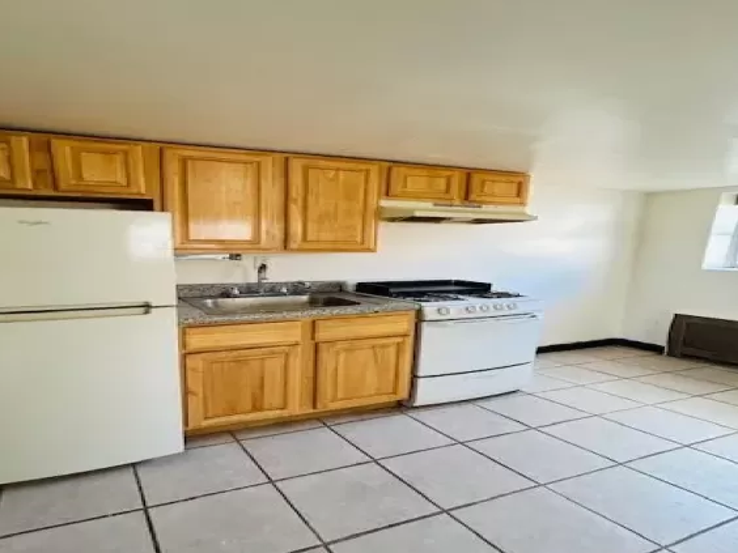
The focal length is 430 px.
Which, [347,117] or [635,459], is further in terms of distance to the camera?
[635,459]

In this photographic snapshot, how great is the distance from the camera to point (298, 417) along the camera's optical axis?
2.87 meters

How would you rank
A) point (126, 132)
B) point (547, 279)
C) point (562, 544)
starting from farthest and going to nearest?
point (547, 279)
point (126, 132)
point (562, 544)

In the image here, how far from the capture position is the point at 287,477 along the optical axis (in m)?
2.18

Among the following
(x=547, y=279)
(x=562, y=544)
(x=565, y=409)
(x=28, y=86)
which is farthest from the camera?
(x=547, y=279)

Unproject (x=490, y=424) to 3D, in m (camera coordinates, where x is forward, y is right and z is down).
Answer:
(3.02, 0.80, 0.99)

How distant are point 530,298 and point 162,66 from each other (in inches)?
120

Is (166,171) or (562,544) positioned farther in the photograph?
(166,171)

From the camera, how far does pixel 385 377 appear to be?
10.1 feet

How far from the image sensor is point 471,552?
1.77 m

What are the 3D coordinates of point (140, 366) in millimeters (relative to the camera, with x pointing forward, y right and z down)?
(2091, -1169, 461)

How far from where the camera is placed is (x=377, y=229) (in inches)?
130

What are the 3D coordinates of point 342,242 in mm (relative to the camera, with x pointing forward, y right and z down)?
(3114, -206, -246)

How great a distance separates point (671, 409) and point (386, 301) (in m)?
2.29

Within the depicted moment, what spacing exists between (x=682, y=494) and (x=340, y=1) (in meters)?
2.69

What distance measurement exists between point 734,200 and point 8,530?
6.28 m

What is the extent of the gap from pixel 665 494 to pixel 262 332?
2.24m

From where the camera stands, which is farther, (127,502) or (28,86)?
(127,502)

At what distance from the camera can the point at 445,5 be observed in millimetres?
1115

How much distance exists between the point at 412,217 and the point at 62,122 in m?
2.35

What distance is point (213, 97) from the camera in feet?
5.77

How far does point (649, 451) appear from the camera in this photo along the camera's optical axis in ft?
9.06

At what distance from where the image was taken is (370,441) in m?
2.66
